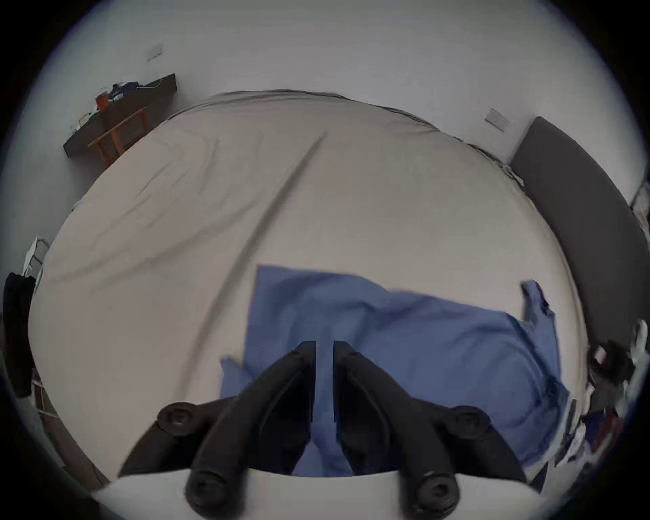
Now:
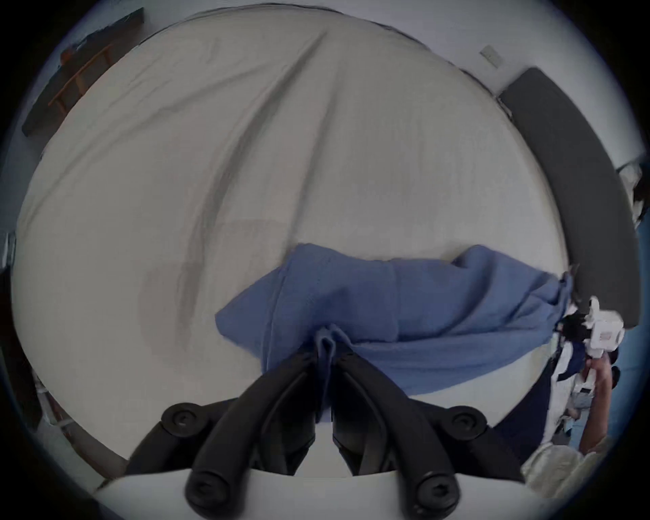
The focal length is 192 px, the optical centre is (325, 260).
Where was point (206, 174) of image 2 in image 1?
[180, 364]
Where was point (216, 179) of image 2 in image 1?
[186, 370]
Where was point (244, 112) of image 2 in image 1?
[210, 301]
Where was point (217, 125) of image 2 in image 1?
[188, 312]
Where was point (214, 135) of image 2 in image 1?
[186, 324]
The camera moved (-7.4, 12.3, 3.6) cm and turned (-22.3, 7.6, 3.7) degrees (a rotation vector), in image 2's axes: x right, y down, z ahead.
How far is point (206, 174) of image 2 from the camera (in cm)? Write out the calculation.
Same point in image 1: (180, 364)
Lens distortion: too large to triangulate
Depth by eye ~ 11.8 cm
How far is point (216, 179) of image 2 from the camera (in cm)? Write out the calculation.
Same point in image 1: (186, 370)
Lens distortion: too large to triangulate
Depth by eye ~ 12.0 cm
